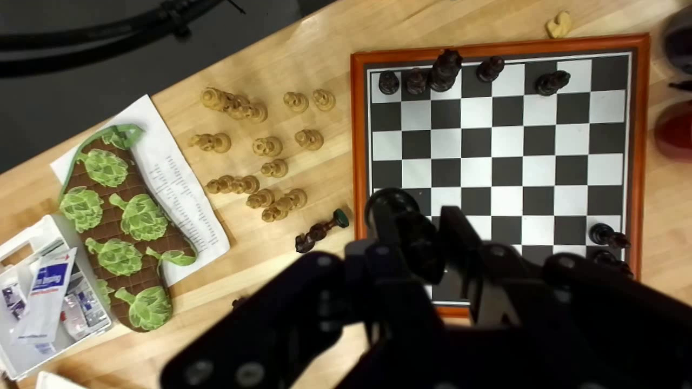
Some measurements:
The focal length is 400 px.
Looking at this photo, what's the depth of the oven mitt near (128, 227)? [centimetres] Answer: 62.2 cm
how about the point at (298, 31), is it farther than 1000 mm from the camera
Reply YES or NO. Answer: NO
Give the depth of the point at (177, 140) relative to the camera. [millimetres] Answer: 619 mm
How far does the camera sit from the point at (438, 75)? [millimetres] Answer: 453 mm
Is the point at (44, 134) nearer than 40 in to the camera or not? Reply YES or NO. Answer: NO
